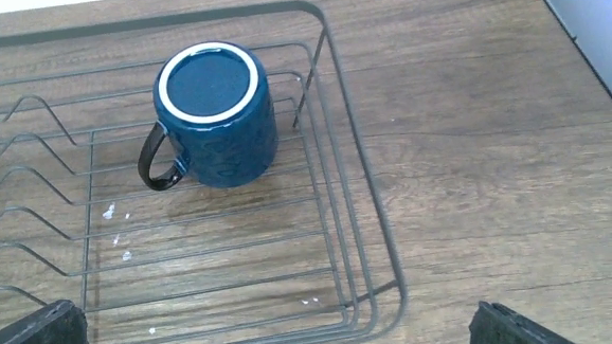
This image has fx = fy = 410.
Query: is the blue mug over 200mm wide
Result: No
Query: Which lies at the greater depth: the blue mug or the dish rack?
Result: The dish rack
